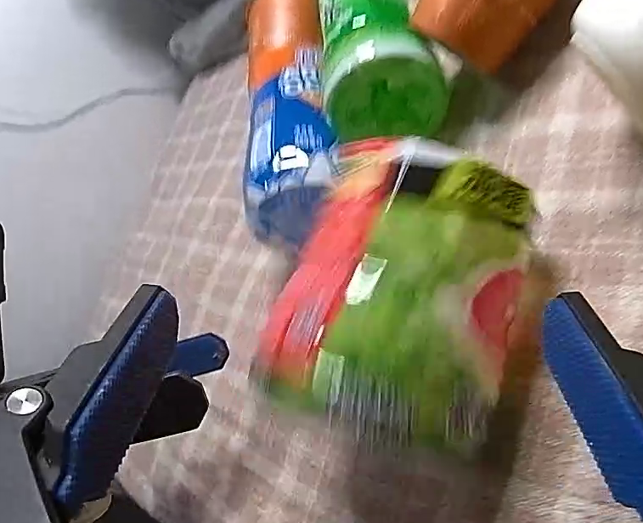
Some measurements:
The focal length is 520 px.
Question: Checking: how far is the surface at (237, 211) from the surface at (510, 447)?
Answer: I get 279 millimeters.

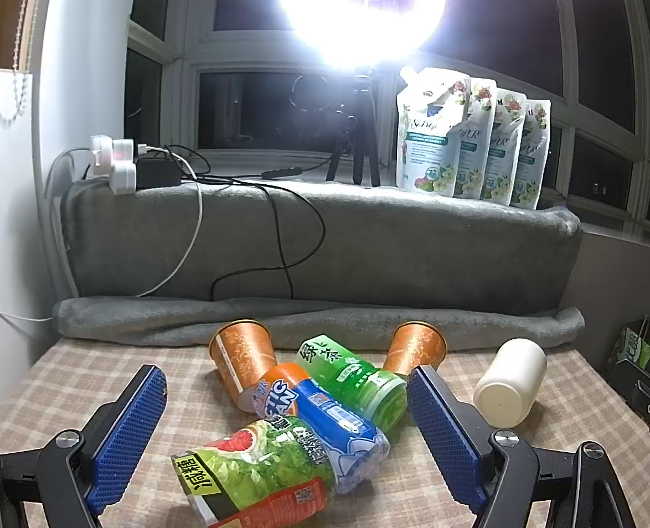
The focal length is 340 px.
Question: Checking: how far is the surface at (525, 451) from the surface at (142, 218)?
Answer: I get 458 millimeters.

